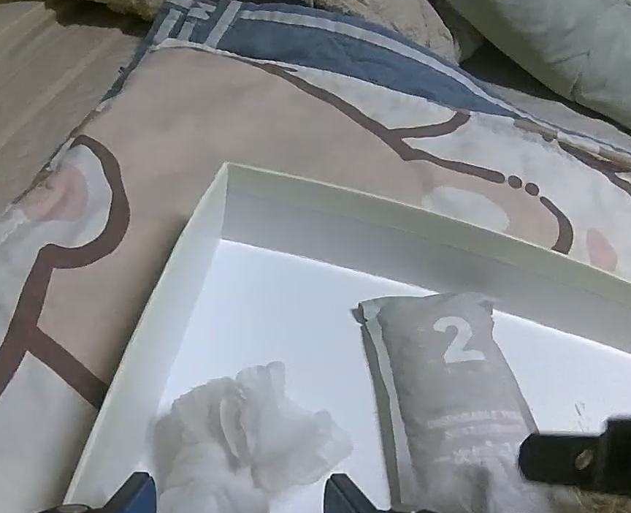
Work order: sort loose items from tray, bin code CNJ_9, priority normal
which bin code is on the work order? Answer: The bin code on the work order is CNJ_9.
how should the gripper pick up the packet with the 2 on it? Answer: Grip it gently across its sides so the soft packaging doesn't tear or burst.
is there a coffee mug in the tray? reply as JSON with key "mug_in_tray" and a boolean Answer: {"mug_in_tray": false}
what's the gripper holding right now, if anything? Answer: nothing that I can see
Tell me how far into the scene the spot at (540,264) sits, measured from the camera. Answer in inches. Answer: 11.3 inches.
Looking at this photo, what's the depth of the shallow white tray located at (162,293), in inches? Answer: 8.2 inches.
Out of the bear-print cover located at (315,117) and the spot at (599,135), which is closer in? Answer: The bear-print cover located at (315,117).
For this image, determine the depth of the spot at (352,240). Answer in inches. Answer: 11.6 inches.
